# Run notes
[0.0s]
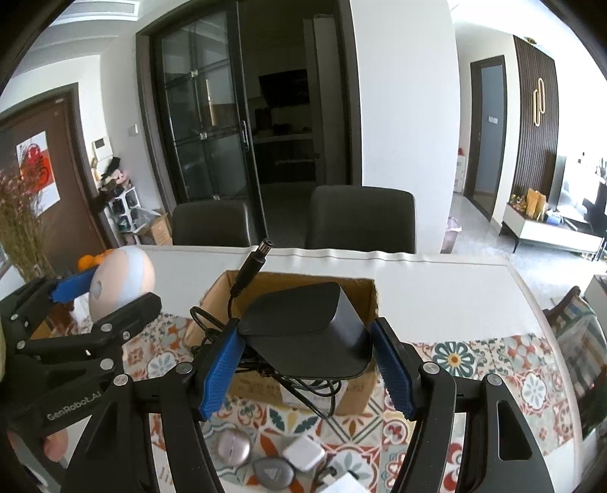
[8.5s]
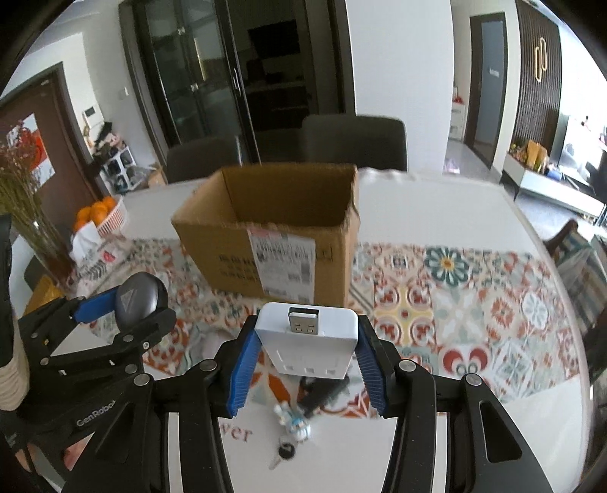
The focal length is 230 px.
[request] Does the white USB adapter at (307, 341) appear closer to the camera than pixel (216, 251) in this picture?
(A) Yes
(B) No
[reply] A
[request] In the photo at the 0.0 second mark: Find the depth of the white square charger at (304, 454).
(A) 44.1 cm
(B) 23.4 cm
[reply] B
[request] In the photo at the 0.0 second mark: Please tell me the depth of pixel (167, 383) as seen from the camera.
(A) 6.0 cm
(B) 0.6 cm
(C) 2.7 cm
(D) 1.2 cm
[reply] A
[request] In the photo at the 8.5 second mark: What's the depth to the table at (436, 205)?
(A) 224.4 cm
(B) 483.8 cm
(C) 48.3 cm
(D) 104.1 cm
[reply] C
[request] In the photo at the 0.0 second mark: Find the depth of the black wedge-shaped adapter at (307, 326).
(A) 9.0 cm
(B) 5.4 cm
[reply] A
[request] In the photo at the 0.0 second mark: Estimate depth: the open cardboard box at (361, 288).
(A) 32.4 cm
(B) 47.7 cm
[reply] A
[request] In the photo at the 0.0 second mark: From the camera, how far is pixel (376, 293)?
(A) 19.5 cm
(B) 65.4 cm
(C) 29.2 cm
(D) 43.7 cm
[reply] C
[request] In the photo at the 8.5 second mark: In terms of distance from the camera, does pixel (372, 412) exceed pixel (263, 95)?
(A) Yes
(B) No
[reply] B
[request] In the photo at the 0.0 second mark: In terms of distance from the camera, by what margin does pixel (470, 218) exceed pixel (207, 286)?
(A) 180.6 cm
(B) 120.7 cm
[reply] A
